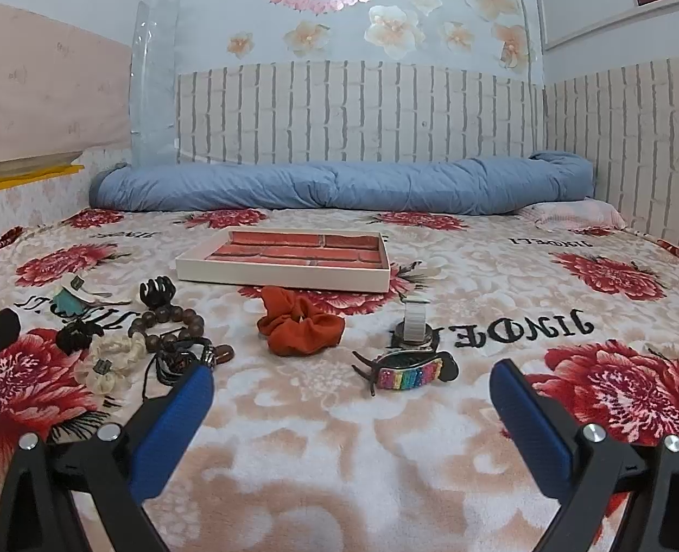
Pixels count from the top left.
Please determine how far apart pixel [573, 200] and pixel [144, 30] are. Give it in centimeters. Answer: Around 207.9 centimetres.
So how far is pixel [318, 279] from pixel [495, 327]? Give it in centimeters. Answer: Just about 24.6 centimetres.
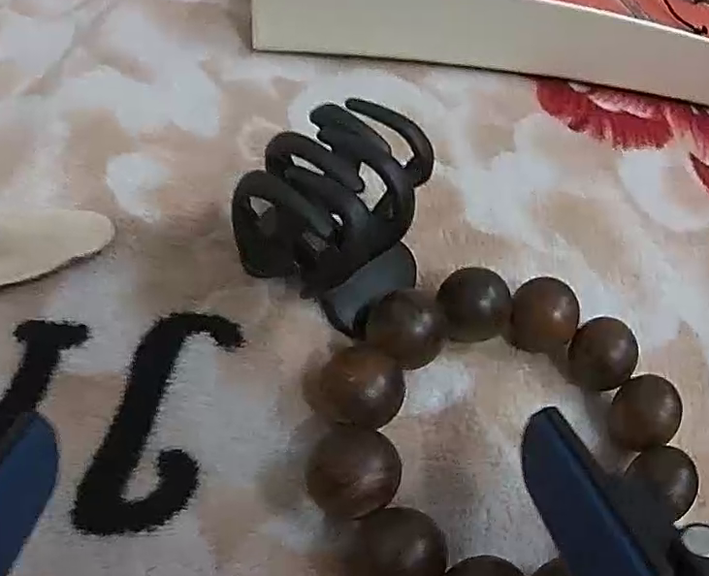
Please determine how far apart pixel [166, 567] and pixel [236, 124] are. Give it in centimeters. Answer: Around 13.4 centimetres.
So how far is pixel [663, 528] from pixel [161, 130]? Give it in centimeters. Answer: Just about 17.1 centimetres.
